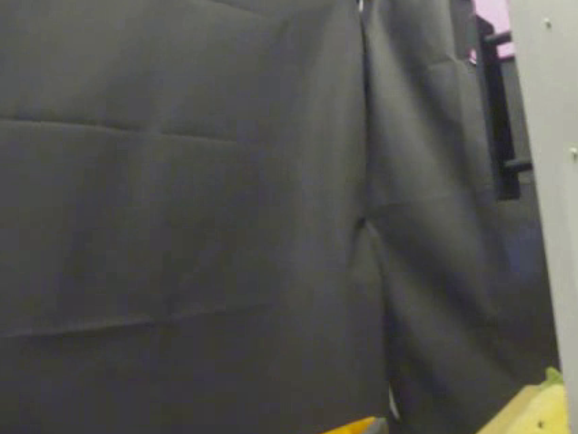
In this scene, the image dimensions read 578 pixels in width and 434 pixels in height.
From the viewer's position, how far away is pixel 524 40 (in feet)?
0.716

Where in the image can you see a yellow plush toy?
[537, 433]

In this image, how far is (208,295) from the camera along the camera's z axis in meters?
0.824

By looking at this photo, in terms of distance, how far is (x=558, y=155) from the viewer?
209mm

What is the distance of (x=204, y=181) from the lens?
2.944ft

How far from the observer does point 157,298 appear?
75.7cm

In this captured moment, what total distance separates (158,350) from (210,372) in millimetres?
110

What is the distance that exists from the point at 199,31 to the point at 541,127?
3.163ft

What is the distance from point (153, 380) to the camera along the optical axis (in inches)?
27.05

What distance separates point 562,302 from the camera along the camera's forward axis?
203 millimetres

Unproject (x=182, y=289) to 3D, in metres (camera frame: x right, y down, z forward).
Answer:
(-0.211, 0.147, 0.797)

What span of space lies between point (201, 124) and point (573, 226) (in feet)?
2.753

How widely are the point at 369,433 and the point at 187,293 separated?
0.696 meters

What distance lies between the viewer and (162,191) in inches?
32.68

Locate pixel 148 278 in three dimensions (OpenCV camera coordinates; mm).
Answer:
(-268, 120, 760)
